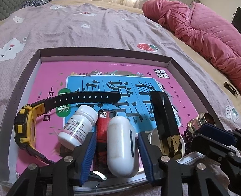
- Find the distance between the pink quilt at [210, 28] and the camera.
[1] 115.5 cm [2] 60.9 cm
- 2
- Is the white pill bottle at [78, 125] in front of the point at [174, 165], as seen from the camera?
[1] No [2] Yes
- 1
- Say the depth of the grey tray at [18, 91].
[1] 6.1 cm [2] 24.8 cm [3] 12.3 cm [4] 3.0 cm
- 3
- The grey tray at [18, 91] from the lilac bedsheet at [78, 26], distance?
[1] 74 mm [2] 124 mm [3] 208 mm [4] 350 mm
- 4
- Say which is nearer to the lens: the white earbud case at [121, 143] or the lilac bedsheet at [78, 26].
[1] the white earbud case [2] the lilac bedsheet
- 1
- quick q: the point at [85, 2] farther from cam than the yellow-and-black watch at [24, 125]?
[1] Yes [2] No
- 1
